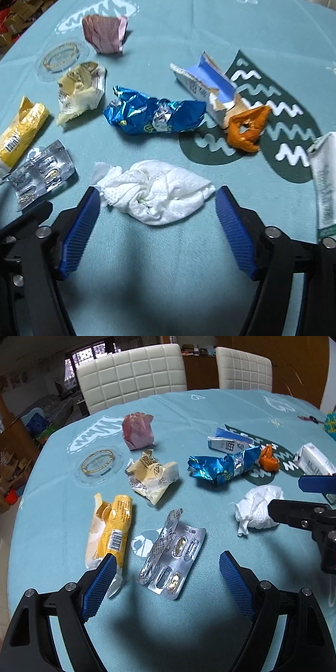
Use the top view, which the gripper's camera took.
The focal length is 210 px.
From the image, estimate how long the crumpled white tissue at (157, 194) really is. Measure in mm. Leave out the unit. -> 84
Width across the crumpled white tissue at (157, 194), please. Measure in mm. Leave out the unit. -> 45
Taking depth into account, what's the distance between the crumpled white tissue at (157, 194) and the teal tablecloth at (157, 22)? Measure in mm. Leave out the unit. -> 265
